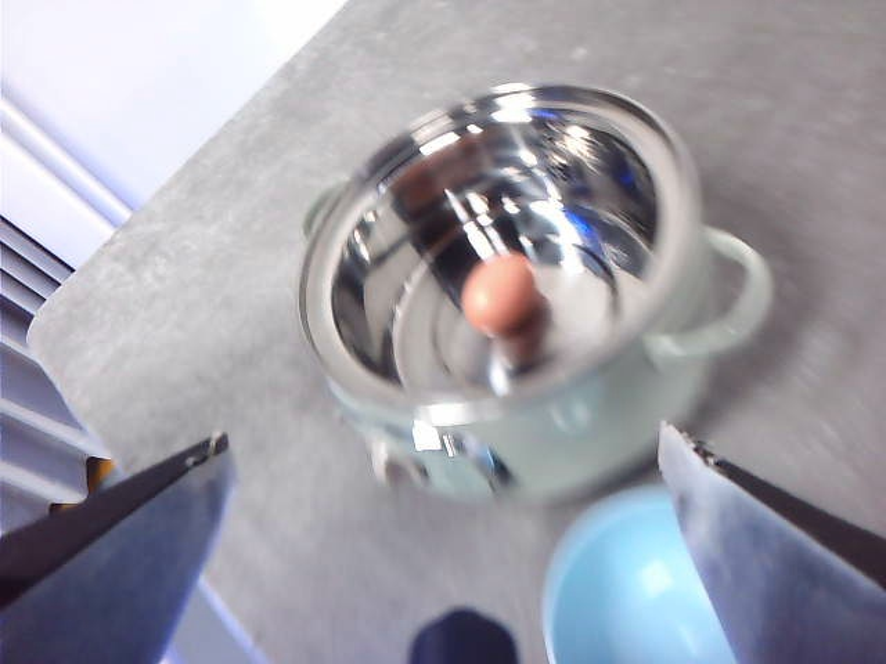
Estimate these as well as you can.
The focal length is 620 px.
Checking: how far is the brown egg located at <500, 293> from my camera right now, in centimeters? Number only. 39.2
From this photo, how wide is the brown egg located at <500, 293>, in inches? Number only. 1.9
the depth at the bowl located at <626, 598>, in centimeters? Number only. 33.6
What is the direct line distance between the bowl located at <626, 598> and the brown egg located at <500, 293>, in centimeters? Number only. 18.7
